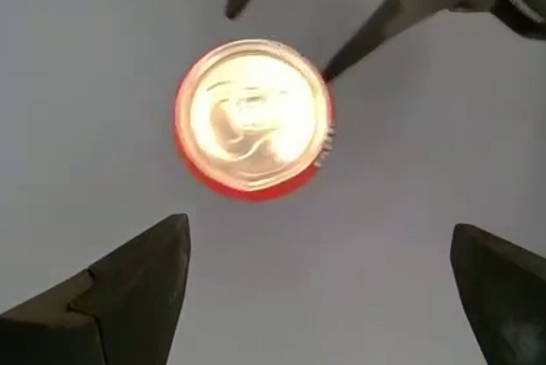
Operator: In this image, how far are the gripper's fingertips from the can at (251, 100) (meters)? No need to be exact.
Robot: 0.07 m
